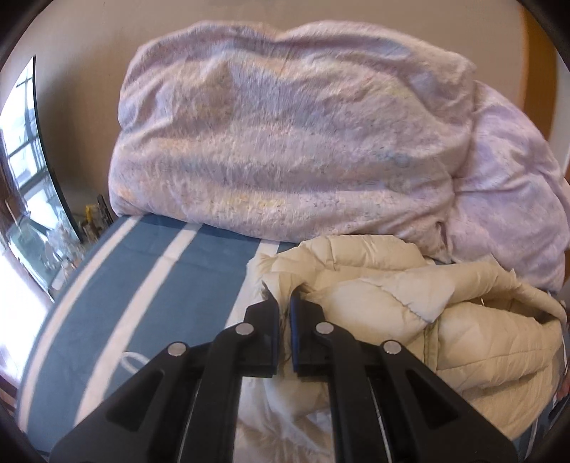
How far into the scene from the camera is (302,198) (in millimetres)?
293

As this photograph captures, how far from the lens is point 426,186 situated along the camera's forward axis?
26.8 centimetres

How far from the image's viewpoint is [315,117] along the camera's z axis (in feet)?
0.796

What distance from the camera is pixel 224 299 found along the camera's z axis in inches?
9.61

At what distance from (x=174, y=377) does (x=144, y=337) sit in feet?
0.682

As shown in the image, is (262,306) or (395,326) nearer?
(262,306)

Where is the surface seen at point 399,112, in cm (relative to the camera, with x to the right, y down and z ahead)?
(14.5, -15.2, 21.7)

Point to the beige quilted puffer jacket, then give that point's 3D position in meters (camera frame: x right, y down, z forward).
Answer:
(409,306), at (0.083, 0.048, 0.121)

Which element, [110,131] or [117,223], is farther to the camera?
[110,131]

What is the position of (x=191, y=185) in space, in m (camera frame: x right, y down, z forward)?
(-0.134, -0.070, 0.295)

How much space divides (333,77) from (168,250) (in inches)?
12.82

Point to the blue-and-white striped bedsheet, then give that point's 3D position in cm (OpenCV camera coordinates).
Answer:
[142,270], at (-19.8, 5.3, 25.9)

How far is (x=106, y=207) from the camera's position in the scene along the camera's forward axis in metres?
0.596

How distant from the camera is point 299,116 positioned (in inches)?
9.71

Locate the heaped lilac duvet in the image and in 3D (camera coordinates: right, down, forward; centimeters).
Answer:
(285, 135), at (0.2, -12.5, 26.2)

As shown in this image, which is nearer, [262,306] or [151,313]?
[262,306]

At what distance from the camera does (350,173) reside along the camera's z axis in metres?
0.268

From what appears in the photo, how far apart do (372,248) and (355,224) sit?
0.044m

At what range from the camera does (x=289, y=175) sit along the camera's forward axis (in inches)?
11.03

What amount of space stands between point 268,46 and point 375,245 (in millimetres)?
303
